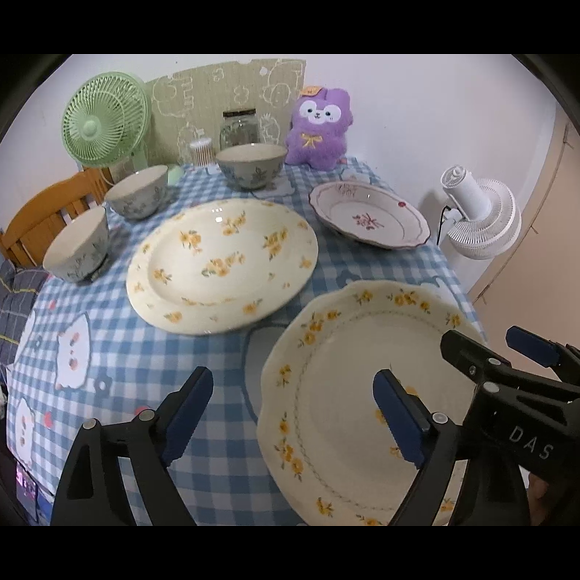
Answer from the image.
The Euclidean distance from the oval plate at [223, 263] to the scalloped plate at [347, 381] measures 175 mm.
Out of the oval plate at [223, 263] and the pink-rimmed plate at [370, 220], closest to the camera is the oval plate.
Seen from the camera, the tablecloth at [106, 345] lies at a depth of 175 mm.
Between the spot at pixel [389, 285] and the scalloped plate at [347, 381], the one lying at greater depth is the spot at pixel [389, 285].
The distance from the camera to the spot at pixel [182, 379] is 163 mm.
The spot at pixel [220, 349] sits 183 mm from the camera.
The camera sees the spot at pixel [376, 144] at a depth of 502 mm.
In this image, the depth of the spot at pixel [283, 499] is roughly 107 mm.
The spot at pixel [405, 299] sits 188 mm from the camera.
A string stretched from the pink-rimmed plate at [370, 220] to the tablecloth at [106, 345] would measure 375 mm.
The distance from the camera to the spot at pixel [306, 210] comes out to 325 mm.
